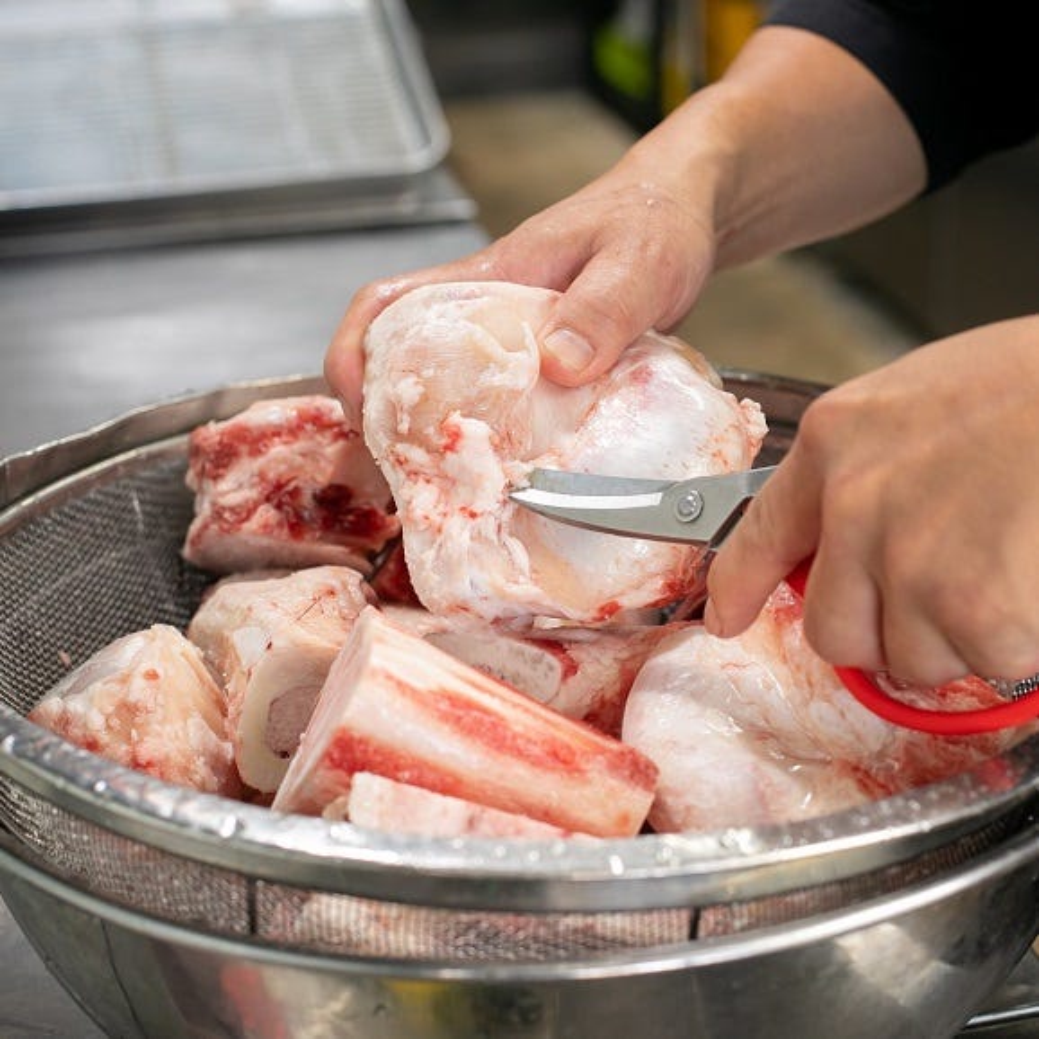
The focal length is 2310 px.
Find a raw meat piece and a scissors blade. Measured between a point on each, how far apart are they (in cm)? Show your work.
Raw meat piece: pixel (523, 423), depth ~ 83.6 cm
Scissors blade: pixel (646, 504), depth ~ 78.1 cm
Difference across the image ~ 5.1 cm
Depth difference = 83.6 - 78.1 = 5.5 cm
Distance = sqrt(difference across the image**2 + depth difference**2) = sqrt(5.1**2 + 5.5**2) = 7.5 cm
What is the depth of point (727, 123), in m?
1.050
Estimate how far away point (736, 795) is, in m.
0.757
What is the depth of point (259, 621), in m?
0.854
